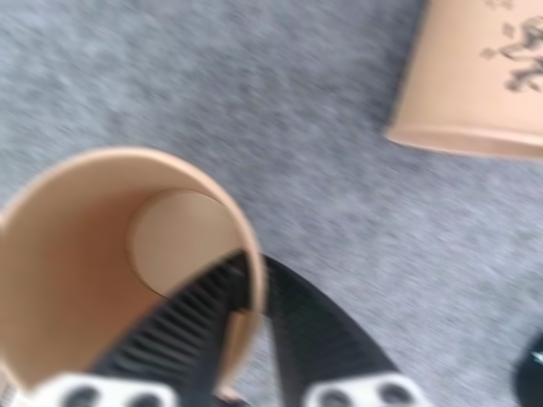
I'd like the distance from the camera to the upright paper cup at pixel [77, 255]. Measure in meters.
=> 0.153 m
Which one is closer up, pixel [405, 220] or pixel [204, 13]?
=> Pixel [204, 13]
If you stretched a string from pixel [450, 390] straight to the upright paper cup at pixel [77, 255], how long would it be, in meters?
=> 0.240 m
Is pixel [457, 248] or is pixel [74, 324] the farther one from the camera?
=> Pixel [457, 248]
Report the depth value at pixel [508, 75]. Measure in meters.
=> 0.131 m
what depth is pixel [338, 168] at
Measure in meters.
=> 0.200 m
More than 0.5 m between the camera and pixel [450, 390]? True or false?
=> False
